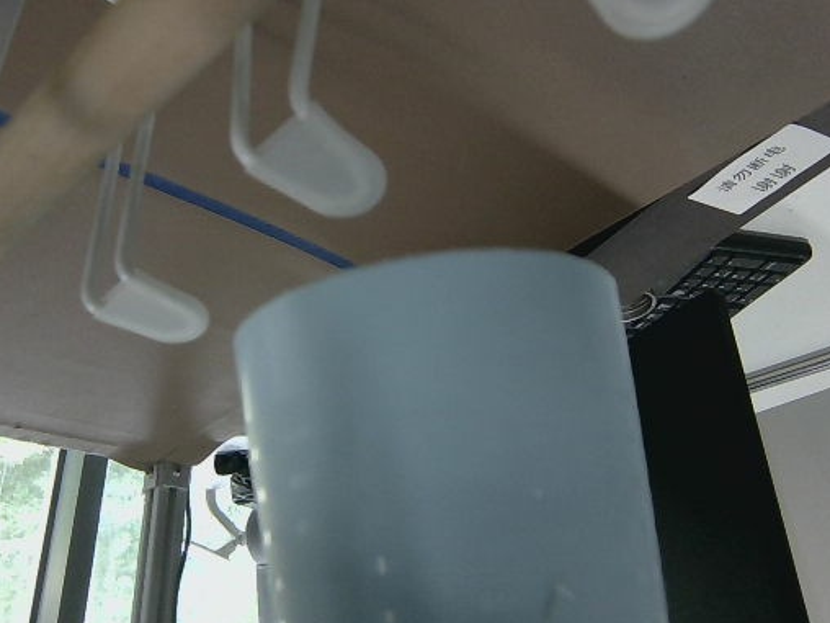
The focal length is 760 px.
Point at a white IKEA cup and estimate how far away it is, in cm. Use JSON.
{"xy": [443, 424], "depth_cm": 10.0}
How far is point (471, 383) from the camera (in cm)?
10.1
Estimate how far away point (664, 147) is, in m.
0.39
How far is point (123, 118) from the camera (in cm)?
10.5
